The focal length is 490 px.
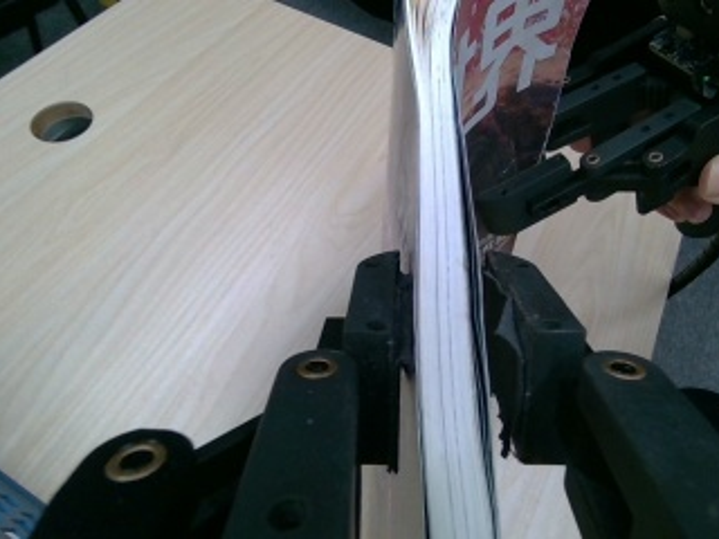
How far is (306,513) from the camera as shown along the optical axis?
50 mm

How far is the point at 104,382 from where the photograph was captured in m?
0.328

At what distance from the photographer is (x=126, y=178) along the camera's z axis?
0.414 metres

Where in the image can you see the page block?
[443, 225]

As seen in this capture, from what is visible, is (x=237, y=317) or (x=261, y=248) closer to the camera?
(x=237, y=317)

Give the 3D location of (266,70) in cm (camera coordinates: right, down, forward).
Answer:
(-9.0, -19.4, 48.3)

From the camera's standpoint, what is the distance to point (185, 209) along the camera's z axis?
1.309 feet

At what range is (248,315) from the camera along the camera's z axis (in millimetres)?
353

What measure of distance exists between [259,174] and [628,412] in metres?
0.390

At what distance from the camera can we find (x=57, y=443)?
0.310 m

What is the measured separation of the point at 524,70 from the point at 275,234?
0.846 feet

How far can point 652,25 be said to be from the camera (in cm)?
20.8

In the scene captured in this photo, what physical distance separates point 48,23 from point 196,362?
1.527 meters

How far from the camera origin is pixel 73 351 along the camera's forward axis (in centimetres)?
33.9

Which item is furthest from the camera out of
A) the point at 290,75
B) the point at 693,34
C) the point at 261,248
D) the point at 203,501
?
the point at 290,75

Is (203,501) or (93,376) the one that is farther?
(93,376)

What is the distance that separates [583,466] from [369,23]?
1598 millimetres

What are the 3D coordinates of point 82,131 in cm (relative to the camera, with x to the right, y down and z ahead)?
(-24.4, -12.2, 45.1)
